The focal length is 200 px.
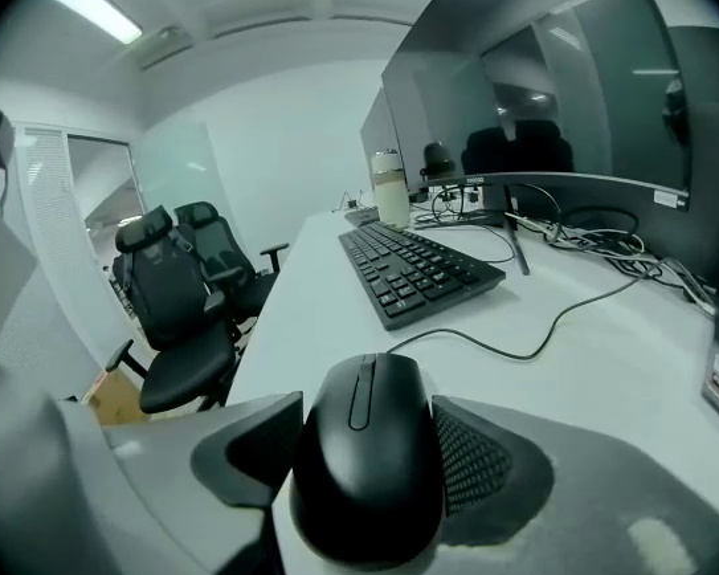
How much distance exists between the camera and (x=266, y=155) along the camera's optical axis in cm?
191.0

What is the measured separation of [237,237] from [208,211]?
1062mm

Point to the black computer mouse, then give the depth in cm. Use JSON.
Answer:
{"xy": [367, 456], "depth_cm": 5.9}

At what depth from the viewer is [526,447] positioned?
34 millimetres

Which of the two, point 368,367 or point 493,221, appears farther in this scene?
point 493,221

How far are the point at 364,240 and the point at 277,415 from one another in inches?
14.59

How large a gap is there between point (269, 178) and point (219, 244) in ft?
3.903

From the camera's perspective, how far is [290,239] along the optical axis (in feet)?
7.542

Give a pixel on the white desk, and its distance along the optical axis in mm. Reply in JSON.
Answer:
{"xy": [311, 323], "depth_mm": 210}

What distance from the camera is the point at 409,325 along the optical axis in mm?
171

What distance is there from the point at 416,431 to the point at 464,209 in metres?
0.611

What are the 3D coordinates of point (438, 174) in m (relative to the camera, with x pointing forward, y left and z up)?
(0.410, -0.179, 0.262)

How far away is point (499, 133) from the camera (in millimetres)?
211

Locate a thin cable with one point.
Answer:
(543, 346)

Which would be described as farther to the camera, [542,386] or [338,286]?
[338,286]

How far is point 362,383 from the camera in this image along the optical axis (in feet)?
0.299

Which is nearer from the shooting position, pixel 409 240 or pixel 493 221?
pixel 409 240

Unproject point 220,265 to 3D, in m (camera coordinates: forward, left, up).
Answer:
(1.206, 0.937, 0.157)

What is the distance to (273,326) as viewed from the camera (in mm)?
224

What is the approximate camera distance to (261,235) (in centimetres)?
221.0
